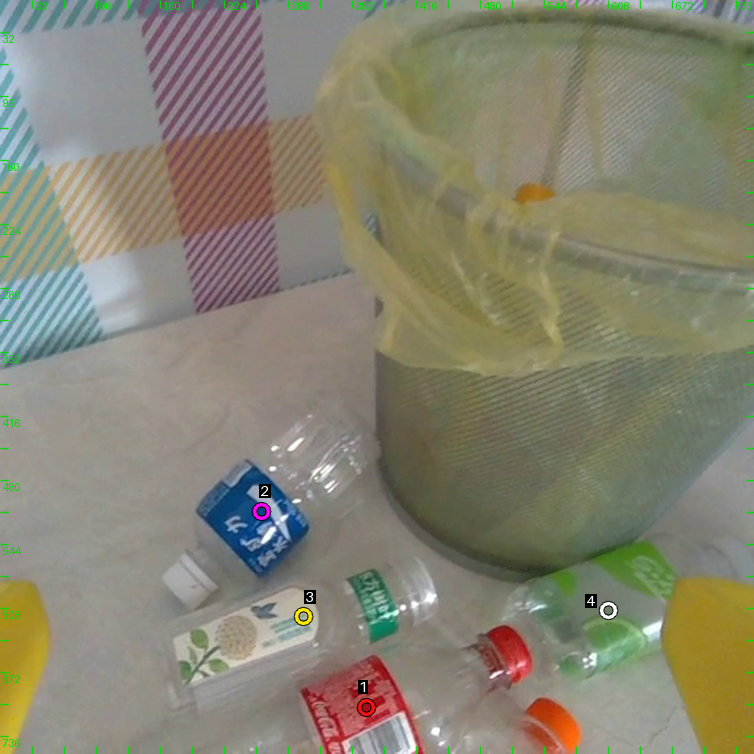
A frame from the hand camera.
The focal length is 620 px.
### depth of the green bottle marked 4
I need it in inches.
13.6

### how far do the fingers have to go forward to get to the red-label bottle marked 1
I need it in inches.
5.3

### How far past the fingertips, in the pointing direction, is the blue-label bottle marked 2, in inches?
9.4

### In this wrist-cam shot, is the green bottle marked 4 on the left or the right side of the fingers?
right

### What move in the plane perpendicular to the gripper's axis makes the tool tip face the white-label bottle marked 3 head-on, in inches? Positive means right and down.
(-1.0, 7.6)

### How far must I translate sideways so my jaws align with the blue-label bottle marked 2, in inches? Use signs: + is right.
-2.1

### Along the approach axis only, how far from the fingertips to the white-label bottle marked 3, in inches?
7.0

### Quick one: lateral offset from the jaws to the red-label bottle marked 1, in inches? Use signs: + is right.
0.3

